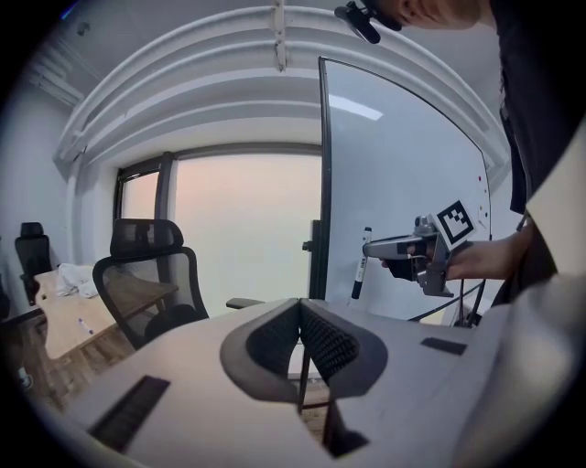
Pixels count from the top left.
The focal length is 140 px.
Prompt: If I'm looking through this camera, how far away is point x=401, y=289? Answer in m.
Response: About 0.329 m

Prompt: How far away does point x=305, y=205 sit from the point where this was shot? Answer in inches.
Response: About 41.3 in

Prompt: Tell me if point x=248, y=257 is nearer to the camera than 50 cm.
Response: No

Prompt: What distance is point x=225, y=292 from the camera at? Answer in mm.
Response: About 1040 mm

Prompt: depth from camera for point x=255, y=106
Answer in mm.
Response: About 660 mm

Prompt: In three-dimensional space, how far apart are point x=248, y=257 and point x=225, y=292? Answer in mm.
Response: About 386 mm

